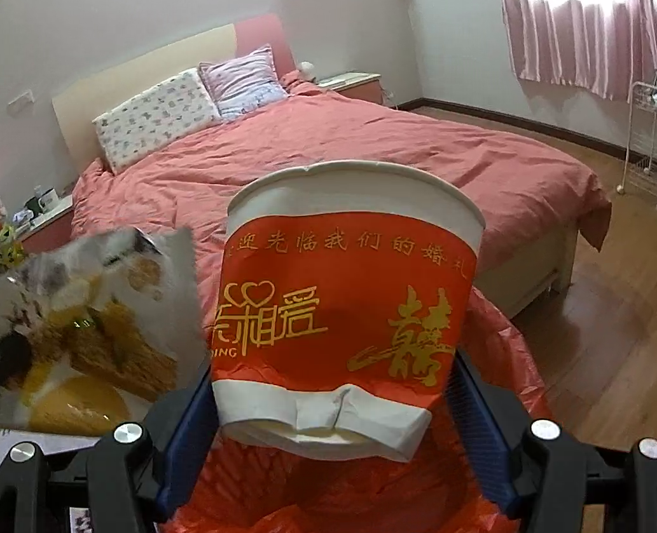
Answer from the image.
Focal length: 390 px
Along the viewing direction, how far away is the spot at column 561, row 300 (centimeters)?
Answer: 112.9 cm
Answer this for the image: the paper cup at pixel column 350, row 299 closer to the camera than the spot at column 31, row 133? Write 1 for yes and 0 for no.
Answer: 1
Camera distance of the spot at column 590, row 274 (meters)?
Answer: 1.172 m
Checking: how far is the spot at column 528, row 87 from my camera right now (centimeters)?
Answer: 209.9 cm
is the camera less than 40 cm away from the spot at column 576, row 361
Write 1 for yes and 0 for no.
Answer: 0
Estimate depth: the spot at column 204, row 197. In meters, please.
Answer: 1.233 m
